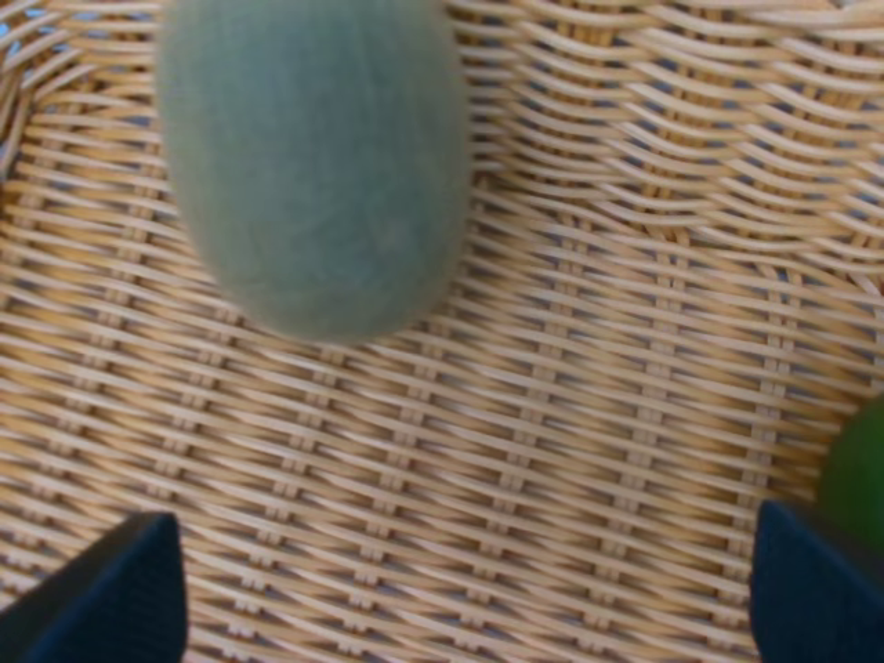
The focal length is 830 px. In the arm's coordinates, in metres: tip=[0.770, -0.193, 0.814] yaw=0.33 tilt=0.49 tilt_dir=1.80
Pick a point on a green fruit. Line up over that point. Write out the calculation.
Green fruit: at (851, 484)
Where the gripper would land: (444, 505)
Error right in the picture ≈ 0.082 m
Error up in the picture ≈ 0.006 m
Picture right, in the arm's axes = (cos(yaw), sin(yaw)) = (cos(0.33), sin(0.33)) = (0.946, 0.324)
Picture up, in the arm's axes = (-sin(yaw), cos(yaw)) = (-0.324, 0.946)
Move = error right × picture right + error up × picture up = 0.082 × (0.946, 0.324) + 0.006 × (-0.324, 0.946) = (0.076, 0.032) m
Goal = tip + move = (0.770, -0.193) + (0.076, 0.032) = (0.846, -0.161) m
Distance to move = √(0.076² + 0.032²) = 0.082 m
Already lined up (within 0.02 m)? 0.082 ≥ 0.02, so no
